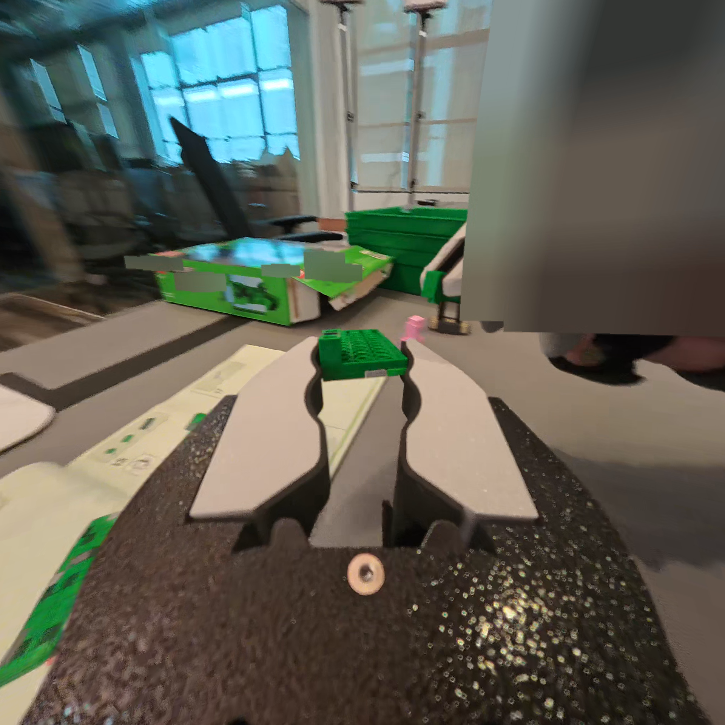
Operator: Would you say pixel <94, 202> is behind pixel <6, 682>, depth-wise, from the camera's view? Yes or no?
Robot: Yes.
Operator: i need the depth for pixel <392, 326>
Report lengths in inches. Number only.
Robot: 16.9
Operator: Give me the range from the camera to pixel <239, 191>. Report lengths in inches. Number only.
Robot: 150.7
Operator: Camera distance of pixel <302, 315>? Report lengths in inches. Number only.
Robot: 16.6
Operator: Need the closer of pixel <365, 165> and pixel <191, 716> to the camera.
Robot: pixel <191, 716>
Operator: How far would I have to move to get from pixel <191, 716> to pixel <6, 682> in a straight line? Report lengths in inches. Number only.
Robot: 6.3
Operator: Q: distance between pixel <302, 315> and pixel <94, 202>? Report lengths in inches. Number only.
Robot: 141.5
